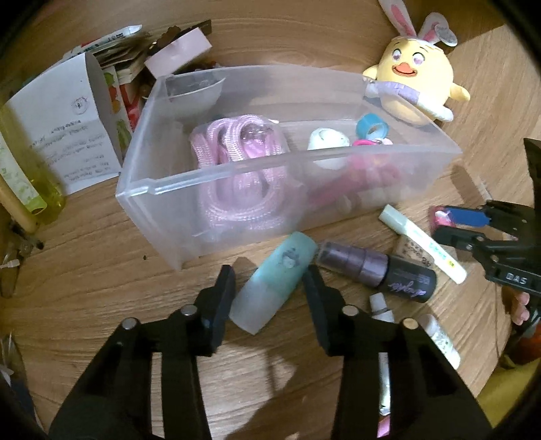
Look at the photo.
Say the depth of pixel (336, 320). 74 mm.
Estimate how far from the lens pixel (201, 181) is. 75 mm.
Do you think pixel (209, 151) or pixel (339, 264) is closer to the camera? Pixel (339, 264).
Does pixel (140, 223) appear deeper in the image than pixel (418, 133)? No.
